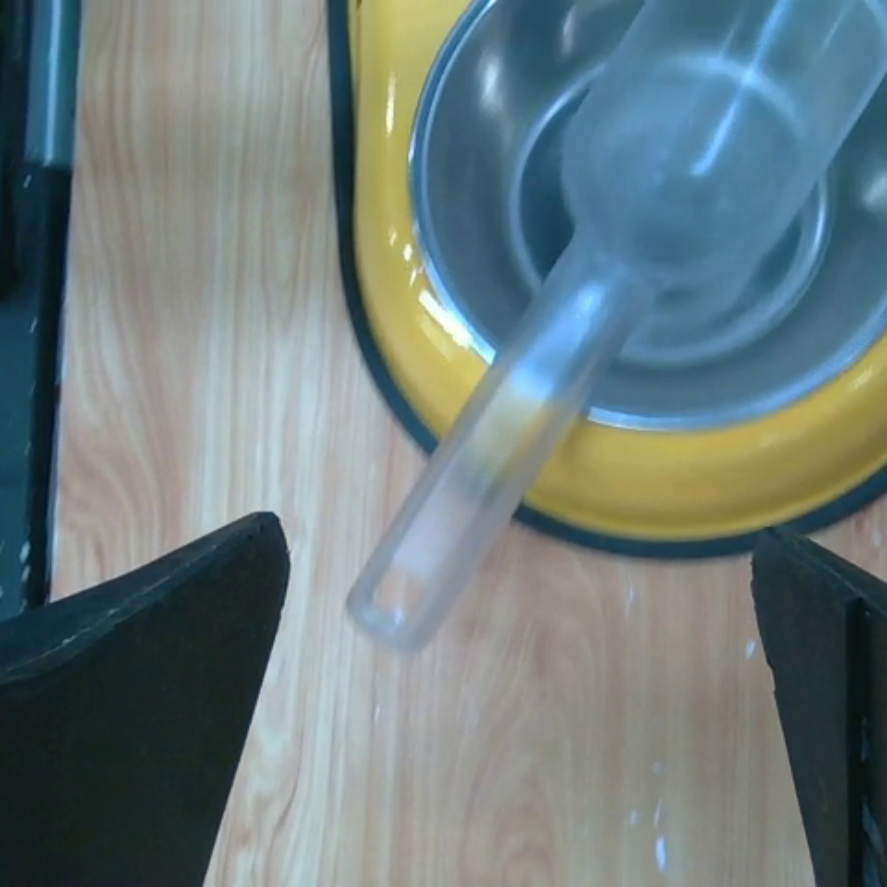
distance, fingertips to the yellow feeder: 9 centimeters
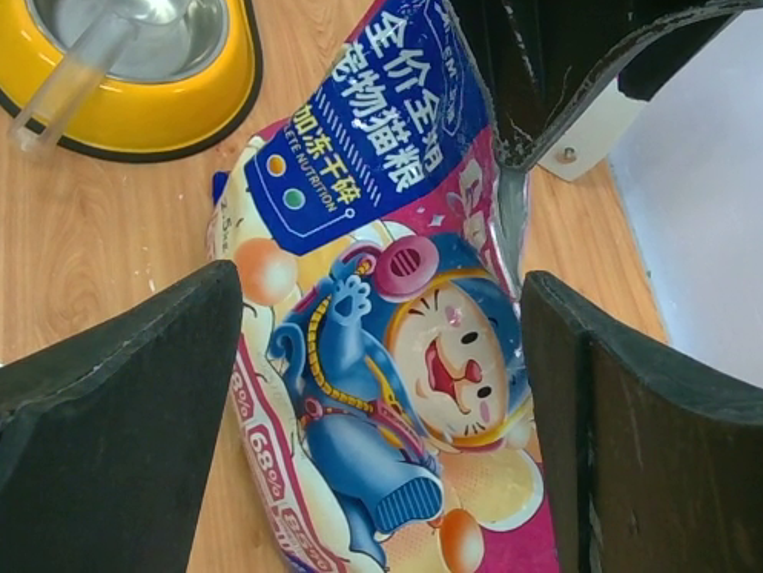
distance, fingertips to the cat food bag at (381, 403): 18 centimeters
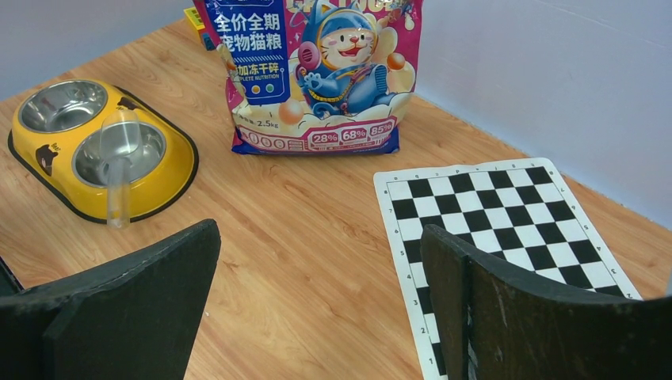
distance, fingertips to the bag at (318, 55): 37 centimeters
